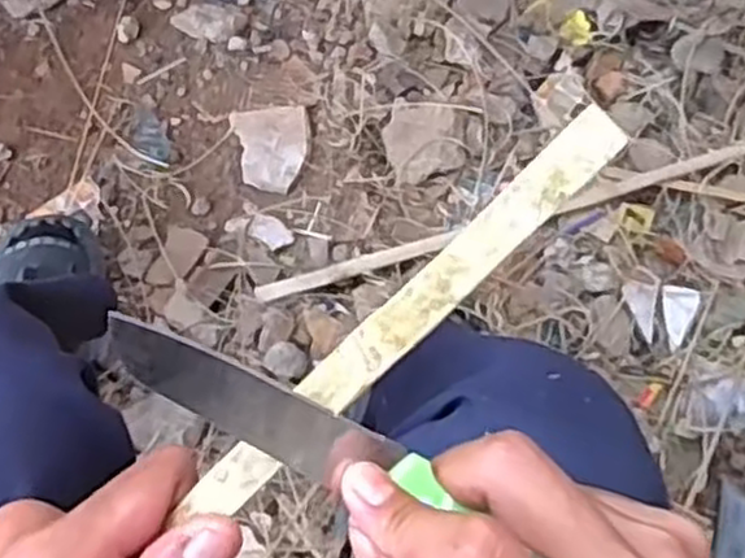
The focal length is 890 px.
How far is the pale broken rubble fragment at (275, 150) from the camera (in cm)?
108.0
